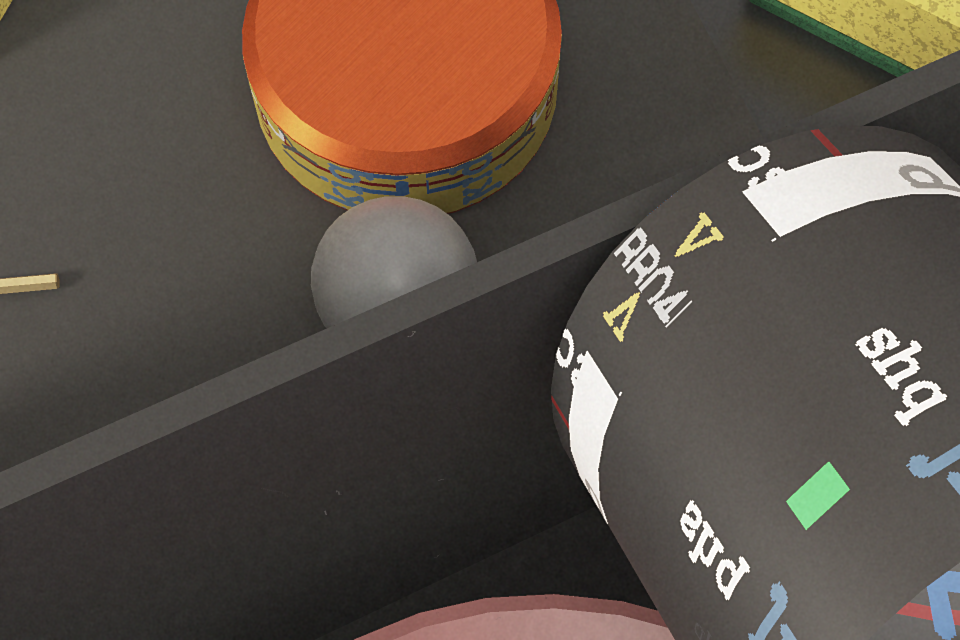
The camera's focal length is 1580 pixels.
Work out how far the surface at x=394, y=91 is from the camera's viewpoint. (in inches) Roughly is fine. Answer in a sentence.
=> The z-distance from the camera to the surface at x=394, y=91 is 16 inches.
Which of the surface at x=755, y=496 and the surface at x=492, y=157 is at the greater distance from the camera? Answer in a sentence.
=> Between the surface at x=755, y=496 and the surface at x=492, y=157, the more distant from the lens is the surface at x=492, y=157.
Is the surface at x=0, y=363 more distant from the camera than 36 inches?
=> no
